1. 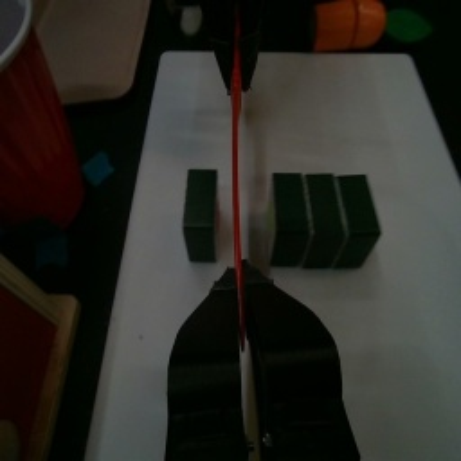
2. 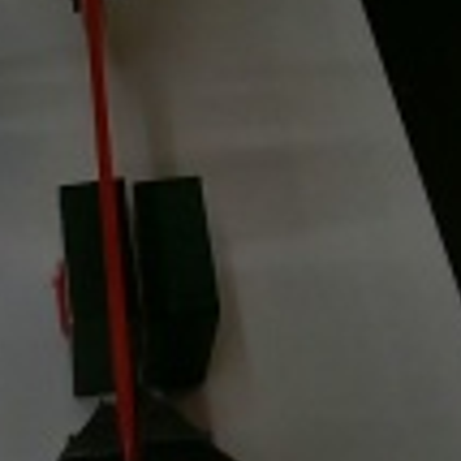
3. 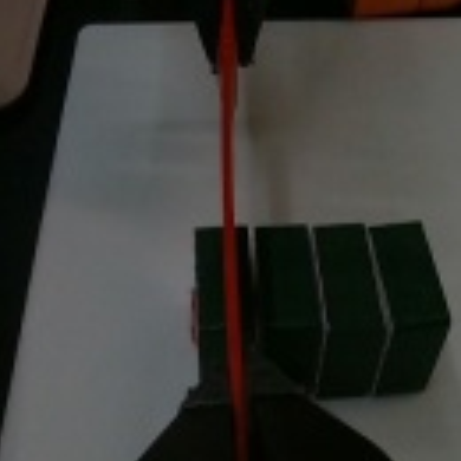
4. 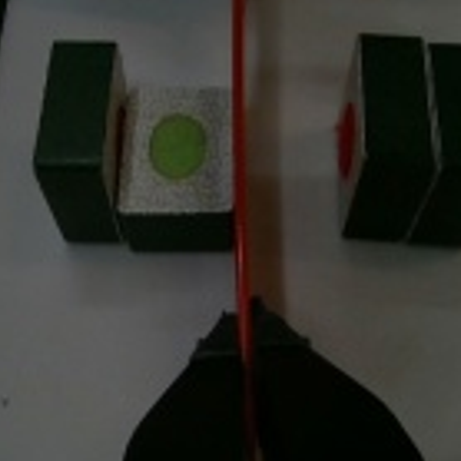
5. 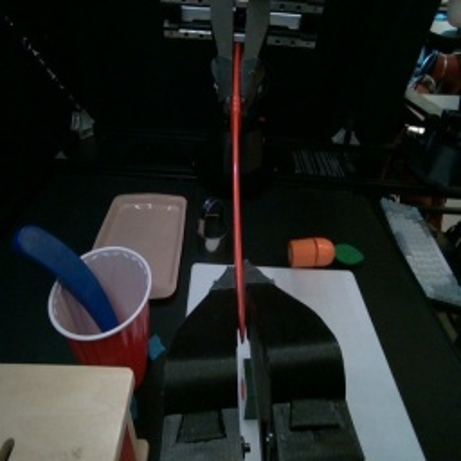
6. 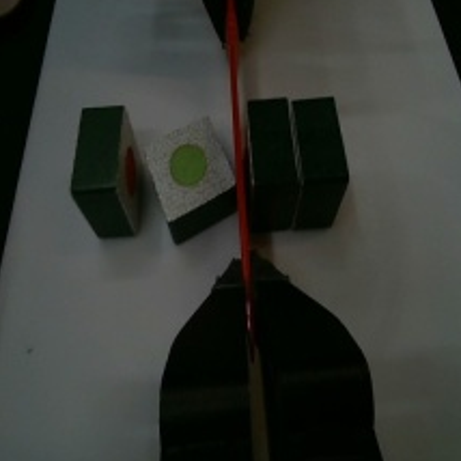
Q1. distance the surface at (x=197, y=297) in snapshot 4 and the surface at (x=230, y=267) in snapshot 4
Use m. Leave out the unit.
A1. 0.011

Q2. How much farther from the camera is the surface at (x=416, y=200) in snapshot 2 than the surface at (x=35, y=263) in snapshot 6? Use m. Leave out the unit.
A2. 0.071

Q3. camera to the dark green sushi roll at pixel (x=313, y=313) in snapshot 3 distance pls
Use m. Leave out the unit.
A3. 0.163

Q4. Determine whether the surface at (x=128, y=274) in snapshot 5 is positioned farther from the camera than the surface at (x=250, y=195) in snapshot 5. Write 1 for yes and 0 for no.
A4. 0

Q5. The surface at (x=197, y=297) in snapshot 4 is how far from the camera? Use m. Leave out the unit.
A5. 0.138

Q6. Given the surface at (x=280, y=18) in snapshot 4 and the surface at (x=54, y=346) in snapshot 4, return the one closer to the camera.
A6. surface at (x=54, y=346) in snapshot 4

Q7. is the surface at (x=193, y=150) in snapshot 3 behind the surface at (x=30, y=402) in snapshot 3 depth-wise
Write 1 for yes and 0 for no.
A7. 1

